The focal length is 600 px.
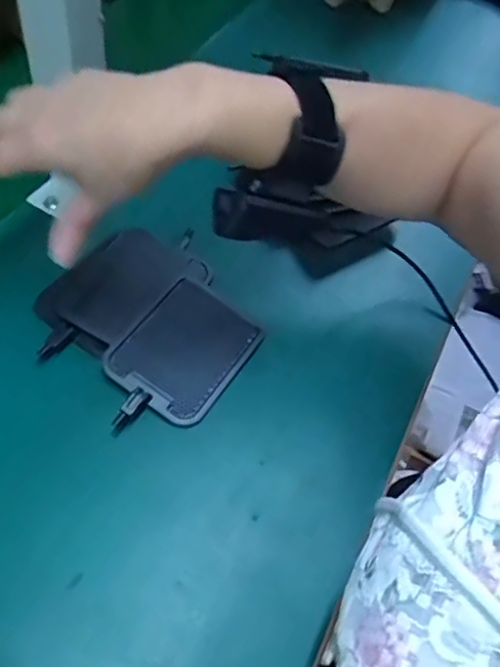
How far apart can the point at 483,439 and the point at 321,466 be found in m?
0.170

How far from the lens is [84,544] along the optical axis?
351 millimetres

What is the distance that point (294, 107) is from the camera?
12.34 inches

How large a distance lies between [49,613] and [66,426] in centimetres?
10.9

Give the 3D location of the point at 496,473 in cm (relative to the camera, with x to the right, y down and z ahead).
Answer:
(8.8, 5.0, 21.3)

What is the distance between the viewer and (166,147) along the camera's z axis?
310mm

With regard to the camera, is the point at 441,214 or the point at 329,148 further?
the point at 441,214

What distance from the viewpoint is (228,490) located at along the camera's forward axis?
38.1cm

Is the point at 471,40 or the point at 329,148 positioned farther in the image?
the point at 471,40

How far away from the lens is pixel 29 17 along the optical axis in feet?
1.270

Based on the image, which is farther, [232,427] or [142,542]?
[232,427]

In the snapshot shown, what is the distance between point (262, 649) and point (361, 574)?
0.125 meters

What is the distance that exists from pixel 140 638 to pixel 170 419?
0.422ft

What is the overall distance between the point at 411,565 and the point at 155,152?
0.229m

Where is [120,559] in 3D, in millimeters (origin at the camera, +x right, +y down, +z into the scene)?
(-74, 130, 349)

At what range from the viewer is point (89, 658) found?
1.070ft

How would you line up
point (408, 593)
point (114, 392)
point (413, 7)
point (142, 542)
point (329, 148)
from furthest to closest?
1. point (413, 7)
2. point (114, 392)
3. point (142, 542)
4. point (329, 148)
5. point (408, 593)

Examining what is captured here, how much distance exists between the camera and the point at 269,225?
1.188 ft

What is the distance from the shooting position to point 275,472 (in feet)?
1.277

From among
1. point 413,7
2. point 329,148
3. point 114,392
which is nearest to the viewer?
point 329,148

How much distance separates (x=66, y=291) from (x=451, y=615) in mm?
328

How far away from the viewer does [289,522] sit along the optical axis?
0.373 metres

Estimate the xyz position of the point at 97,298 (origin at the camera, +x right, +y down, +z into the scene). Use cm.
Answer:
(-10.9, -2.5, 43.4)
